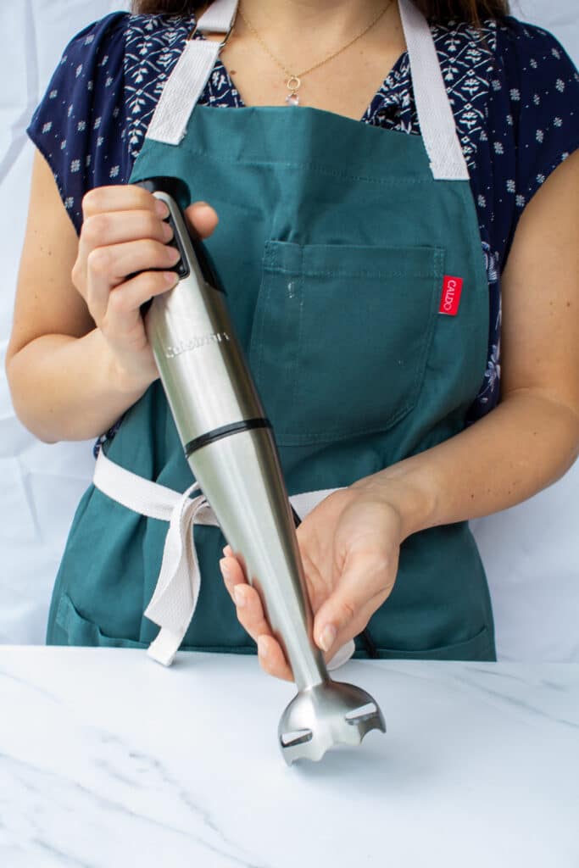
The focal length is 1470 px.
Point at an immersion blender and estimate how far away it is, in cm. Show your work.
Location: (244, 481)
Edges: (144, 181), (331, 746)
Span in the image = sqrt((331 - 144)^2 + (746 - 181)^2) = 595 px
Physical span ≈ 38.0 cm
Depth = focal length * physical span / span in the image = 1470 * 38.0 / 595 = 93.9 cm
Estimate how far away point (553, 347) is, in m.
1.276
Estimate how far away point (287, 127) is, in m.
1.172
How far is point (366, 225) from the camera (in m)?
1.194
